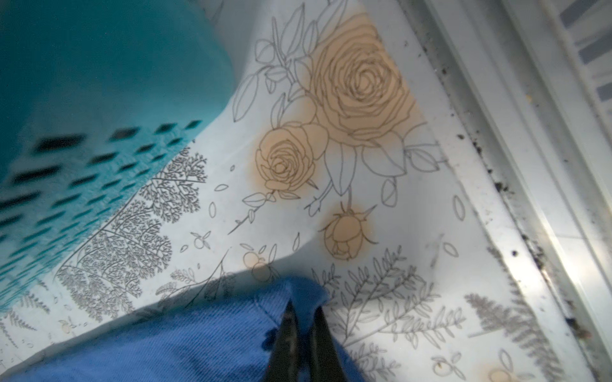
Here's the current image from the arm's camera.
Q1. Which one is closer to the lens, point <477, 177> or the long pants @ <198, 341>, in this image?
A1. Point <477, 177>.

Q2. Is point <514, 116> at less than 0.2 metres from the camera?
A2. Yes.

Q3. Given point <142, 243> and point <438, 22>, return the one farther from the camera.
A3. Point <142, 243>.

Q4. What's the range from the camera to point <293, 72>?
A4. About 0.087 metres.

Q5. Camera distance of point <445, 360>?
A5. About 0.089 metres.

